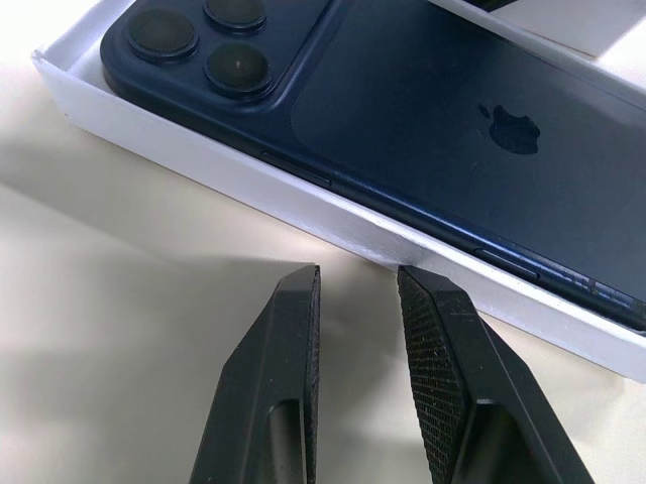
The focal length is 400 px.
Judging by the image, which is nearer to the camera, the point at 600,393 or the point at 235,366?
the point at 235,366

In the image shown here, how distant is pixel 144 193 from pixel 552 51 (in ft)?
0.435

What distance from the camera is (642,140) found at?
0.119 metres

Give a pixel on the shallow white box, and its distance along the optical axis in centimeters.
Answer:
(302,206), 9.4 centimeters

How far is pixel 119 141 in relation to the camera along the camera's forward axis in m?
0.098

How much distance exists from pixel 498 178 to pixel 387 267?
3.5 cm

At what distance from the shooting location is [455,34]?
0.119 meters

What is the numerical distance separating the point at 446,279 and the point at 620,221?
56mm

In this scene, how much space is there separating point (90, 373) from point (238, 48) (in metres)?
0.081

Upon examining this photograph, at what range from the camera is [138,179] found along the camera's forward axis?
103mm

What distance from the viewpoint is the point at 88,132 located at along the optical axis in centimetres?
10.5

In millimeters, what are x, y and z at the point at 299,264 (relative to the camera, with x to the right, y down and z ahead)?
(-6, 6, 104)

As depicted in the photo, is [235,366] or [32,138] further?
[32,138]

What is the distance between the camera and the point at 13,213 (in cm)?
9.6

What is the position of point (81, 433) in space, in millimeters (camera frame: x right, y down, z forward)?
(-51, 40, 83)

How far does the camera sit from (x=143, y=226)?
3.90 inches

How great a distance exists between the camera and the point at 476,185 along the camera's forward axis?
0.313 feet

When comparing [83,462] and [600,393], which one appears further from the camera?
[600,393]
